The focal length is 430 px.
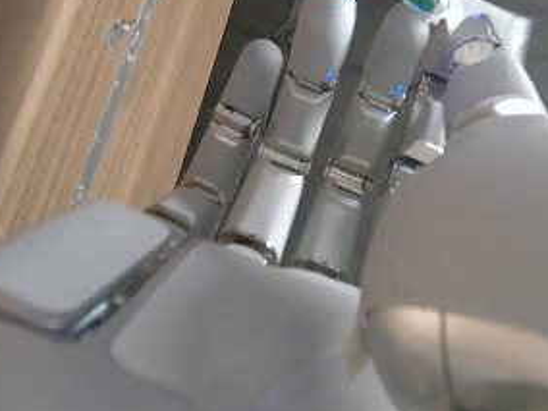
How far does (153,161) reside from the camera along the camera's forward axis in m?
0.391

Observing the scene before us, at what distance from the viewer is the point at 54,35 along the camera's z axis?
7.25 inches

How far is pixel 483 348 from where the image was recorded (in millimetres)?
48

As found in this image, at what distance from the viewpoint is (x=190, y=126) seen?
502mm

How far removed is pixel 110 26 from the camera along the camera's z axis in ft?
0.756

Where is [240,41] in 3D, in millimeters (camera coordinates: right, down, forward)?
(-41, -204, 576)

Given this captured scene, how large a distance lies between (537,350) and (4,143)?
0.184 meters

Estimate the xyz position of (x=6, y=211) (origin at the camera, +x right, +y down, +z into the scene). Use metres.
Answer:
(-0.102, 0.001, 0.191)

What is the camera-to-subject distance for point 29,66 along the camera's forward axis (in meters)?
0.174

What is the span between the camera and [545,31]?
23.23 inches

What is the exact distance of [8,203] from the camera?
0.624ft

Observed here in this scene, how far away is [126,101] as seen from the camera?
28.3 centimetres

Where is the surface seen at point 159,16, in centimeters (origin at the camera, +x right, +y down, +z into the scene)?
(-7.4, -11.7, 29.4)
